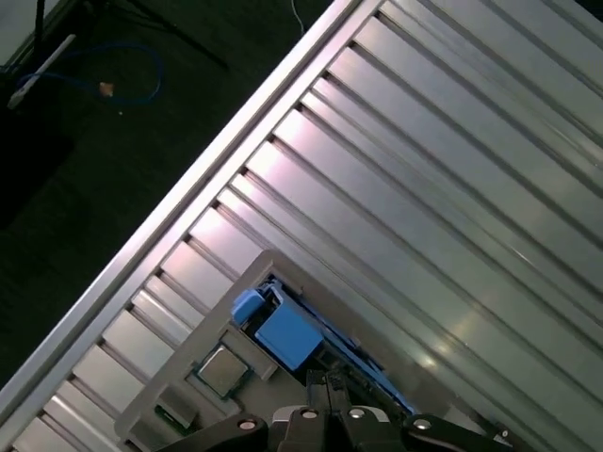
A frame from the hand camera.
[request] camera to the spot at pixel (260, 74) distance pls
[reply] 117.0 cm
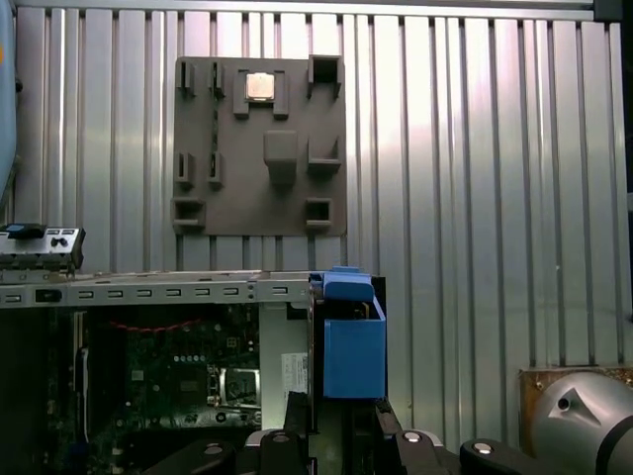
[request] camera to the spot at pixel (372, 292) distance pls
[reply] 13.7 cm
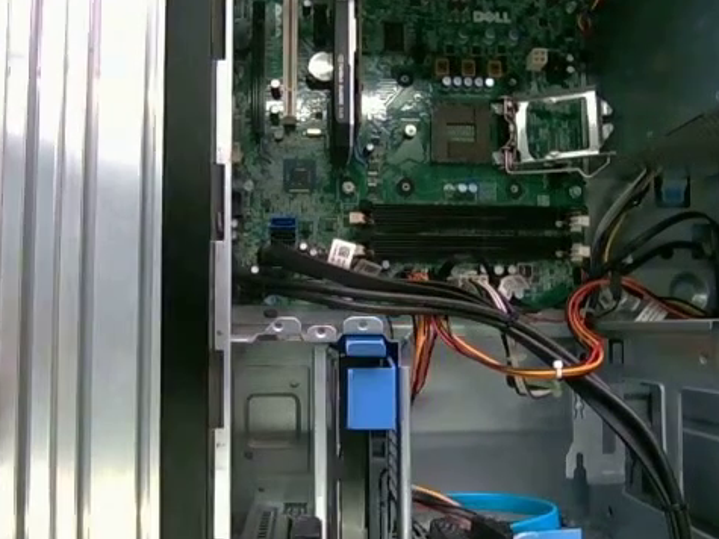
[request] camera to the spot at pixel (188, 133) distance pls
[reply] 24.3 cm
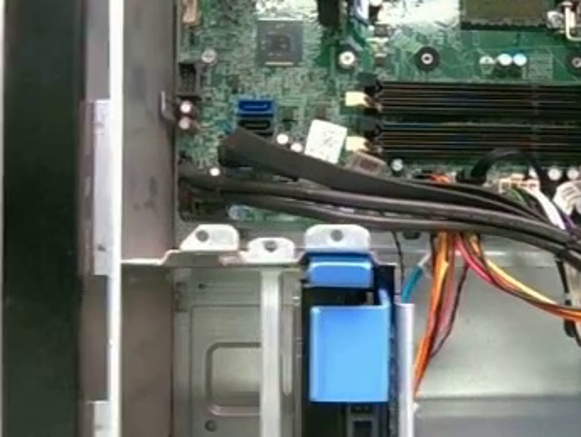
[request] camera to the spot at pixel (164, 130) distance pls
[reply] 31.3 cm
